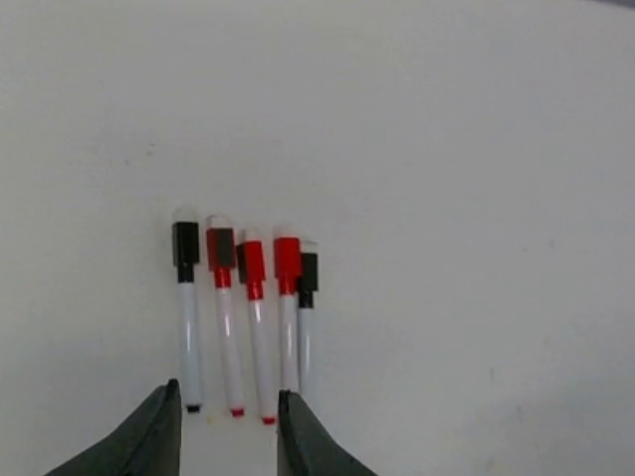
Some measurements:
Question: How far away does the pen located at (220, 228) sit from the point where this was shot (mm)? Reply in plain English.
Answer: The estimated depth of the pen located at (220, 228) from the camera is 354 millimeters.

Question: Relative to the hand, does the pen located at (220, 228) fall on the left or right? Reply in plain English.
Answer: The side of the gripper that the pen located at (220, 228) is on is the left.

